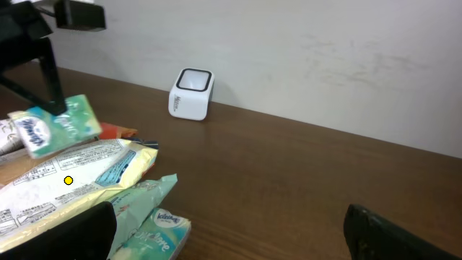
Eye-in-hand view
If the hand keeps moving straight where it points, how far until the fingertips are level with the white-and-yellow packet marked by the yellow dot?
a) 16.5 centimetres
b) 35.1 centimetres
a
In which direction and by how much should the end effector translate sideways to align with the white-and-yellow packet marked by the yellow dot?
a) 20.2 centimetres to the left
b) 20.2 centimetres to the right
a
